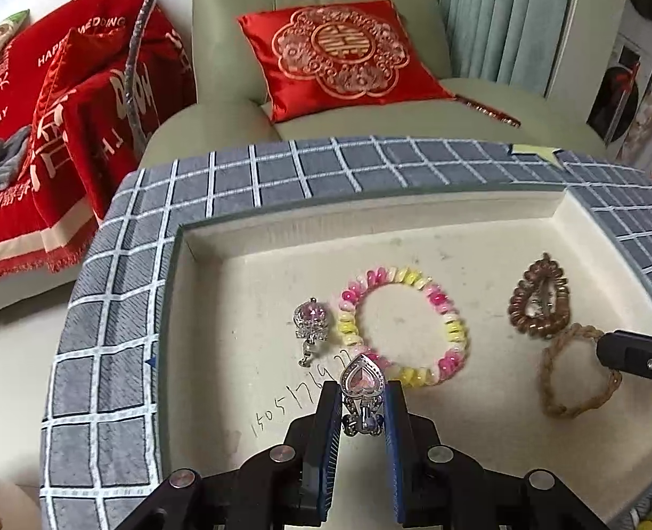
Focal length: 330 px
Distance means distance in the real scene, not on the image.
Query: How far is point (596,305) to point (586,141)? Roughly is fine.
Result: 0.62m
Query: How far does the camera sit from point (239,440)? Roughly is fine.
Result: 0.13m
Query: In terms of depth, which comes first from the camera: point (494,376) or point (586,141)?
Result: Point (494,376)
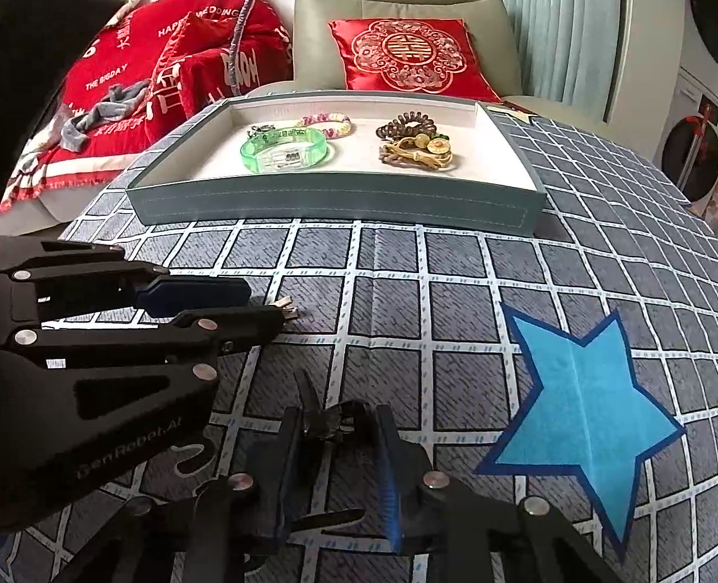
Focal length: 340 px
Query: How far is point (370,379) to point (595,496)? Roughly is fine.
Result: 0.12m
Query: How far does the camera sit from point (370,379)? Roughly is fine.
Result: 0.14m
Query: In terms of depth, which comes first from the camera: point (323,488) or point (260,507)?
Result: Point (260,507)
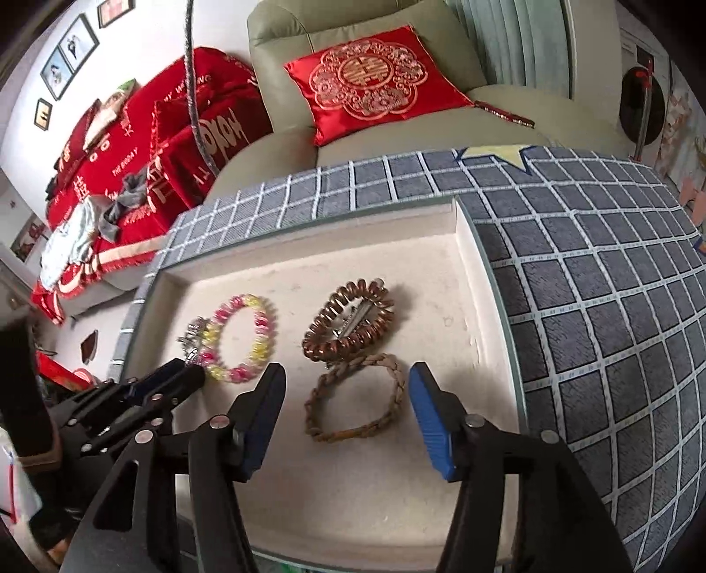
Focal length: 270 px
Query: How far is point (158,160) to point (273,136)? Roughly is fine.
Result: 0.34m
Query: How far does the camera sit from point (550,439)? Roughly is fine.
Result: 0.06m
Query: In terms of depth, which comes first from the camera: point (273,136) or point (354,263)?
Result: Point (354,263)
